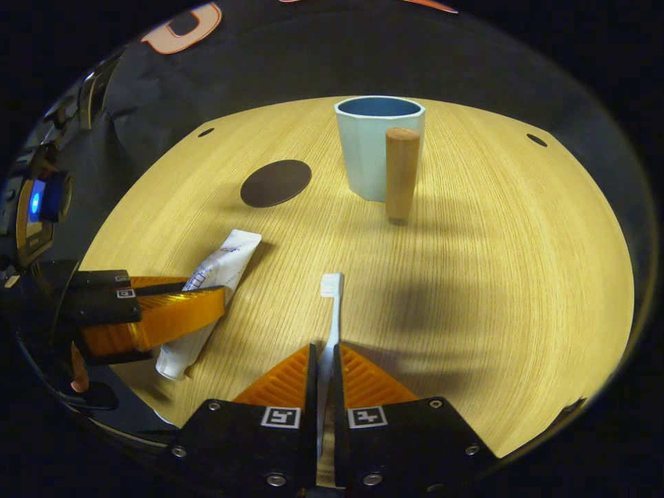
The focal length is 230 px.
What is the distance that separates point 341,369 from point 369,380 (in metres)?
0.019

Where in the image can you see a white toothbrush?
(333, 286)

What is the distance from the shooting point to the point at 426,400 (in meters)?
0.067

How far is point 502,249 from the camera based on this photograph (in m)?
0.180

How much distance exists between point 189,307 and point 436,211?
23.6 centimetres

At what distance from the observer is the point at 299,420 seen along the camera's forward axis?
0.196ft

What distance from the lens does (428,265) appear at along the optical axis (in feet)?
0.599

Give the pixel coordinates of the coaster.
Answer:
[276,182]

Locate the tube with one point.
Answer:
(216, 277)

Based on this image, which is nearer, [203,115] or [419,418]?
[419,418]

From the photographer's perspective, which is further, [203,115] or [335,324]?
[203,115]

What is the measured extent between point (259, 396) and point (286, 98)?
0.709m

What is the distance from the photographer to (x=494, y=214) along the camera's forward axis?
203mm

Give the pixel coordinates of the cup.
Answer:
(376, 144)

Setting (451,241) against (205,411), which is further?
(451,241)

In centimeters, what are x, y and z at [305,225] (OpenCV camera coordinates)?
(-2.6, -2.7, 22.5)

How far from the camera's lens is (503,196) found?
0.216 m

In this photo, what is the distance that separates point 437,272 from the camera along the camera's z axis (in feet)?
0.584

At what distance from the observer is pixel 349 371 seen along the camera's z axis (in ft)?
0.350

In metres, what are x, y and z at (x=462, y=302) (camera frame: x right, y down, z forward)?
(0.107, 0.046, 0.160)

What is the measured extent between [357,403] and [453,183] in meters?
0.263
